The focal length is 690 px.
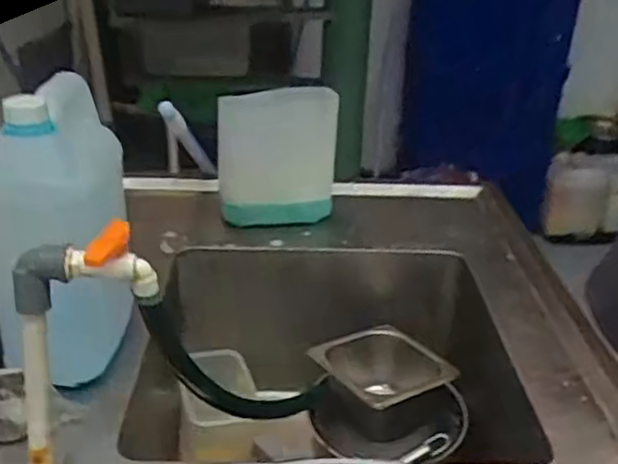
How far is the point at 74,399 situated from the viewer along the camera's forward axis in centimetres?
72.9

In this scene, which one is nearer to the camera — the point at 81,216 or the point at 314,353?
the point at 81,216

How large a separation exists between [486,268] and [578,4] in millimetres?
1678

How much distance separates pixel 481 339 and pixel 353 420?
347 millimetres

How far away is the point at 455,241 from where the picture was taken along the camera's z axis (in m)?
1.104

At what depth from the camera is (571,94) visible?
2520 millimetres

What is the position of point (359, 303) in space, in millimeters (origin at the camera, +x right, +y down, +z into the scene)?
(82, 117, 1123)

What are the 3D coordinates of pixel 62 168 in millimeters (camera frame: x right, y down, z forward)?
(-239, -61, 661)

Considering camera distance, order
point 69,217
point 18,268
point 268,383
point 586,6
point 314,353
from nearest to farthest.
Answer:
point 18,268 → point 69,217 → point 314,353 → point 268,383 → point 586,6

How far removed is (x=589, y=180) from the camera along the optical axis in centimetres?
269.7

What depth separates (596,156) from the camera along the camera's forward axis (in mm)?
2693

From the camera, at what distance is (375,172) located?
2.710 m

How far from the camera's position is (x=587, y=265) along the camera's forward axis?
2.587 meters

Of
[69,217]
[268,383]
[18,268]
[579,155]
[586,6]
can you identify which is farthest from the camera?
[579,155]

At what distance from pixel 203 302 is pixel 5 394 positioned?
39.3cm

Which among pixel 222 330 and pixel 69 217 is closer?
pixel 69 217

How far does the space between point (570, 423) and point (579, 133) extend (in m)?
2.142

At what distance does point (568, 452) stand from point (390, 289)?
45.8 cm

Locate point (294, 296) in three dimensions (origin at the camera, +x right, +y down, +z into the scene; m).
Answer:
(-0.023, 0.103, 1.091)

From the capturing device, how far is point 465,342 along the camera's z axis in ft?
3.963

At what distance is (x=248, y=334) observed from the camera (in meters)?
1.128

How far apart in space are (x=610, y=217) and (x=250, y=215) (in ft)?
6.802
